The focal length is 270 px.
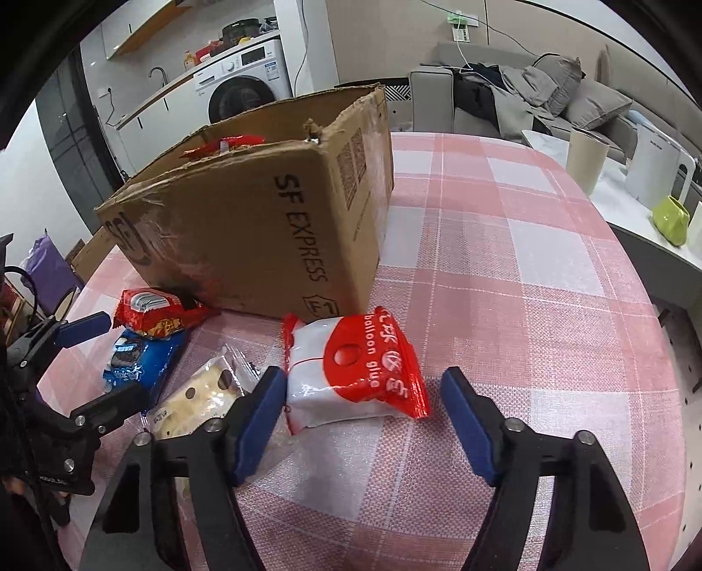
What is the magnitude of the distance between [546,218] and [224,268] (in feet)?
0.87

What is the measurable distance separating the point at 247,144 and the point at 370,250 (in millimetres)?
149

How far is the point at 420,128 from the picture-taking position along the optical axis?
1.08 metres

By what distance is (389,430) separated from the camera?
0.12m

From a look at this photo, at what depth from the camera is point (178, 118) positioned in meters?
1.27

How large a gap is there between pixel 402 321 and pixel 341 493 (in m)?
0.10

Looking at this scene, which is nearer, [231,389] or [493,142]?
[231,389]

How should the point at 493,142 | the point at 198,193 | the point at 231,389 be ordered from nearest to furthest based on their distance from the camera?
the point at 198,193
the point at 231,389
the point at 493,142

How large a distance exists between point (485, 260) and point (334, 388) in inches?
5.51

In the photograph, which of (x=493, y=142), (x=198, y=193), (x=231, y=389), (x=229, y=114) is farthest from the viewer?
(x=229, y=114)

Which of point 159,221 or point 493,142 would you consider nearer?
point 159,221

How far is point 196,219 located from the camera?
10.4 cm

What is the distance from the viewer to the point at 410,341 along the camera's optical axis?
148 mm

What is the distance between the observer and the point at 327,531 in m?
0.09

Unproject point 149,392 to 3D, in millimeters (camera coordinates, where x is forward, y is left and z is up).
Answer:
(124, 135, -55)

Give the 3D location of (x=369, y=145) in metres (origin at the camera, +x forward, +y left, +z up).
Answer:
(0.130, -0.003, 0.087)

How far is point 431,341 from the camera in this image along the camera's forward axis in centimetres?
14.6

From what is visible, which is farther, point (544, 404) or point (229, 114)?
point (229, 114)

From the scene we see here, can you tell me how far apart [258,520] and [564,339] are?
199 millimetres

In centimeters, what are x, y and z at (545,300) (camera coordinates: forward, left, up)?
(15.2, -12.2, 0.3)

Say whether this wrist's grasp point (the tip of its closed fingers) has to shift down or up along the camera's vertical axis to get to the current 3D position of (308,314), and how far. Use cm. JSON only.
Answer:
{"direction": "up", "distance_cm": 3.1}

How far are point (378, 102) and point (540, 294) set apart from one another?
171 mm

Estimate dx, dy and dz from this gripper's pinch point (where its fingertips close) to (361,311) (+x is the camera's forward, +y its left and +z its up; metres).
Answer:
(0.009, 0.002, 0.033)

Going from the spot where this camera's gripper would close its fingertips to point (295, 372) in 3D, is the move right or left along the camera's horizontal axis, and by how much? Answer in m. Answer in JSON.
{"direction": "left", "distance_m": 0.032}

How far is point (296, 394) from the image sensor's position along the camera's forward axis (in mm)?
111

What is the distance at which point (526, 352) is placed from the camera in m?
0.13

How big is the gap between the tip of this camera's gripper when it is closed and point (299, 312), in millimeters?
51
